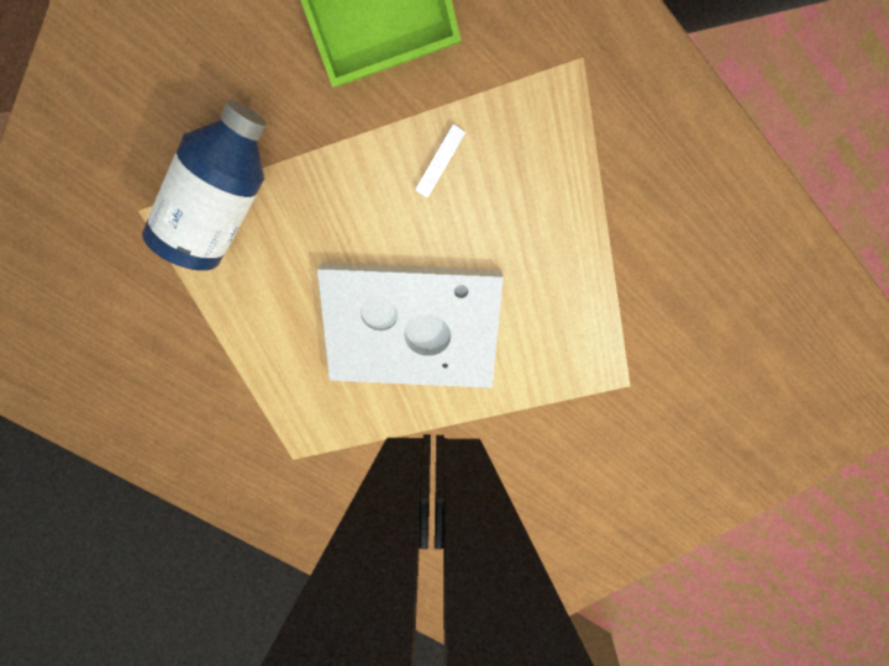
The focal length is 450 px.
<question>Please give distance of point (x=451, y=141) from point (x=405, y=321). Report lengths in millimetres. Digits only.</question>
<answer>170</answer>
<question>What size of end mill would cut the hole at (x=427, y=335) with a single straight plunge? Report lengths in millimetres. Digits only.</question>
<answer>48</answer>
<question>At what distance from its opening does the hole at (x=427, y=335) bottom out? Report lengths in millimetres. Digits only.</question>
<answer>15</answer>
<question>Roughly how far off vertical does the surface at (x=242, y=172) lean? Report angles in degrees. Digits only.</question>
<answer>32</answer>
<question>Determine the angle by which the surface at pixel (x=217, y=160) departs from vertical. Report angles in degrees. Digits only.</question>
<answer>54</answer>
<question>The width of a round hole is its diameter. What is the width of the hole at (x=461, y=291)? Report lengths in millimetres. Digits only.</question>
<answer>14</answer>
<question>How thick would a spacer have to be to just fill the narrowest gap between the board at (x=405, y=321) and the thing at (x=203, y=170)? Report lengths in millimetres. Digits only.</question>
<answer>74</answer>
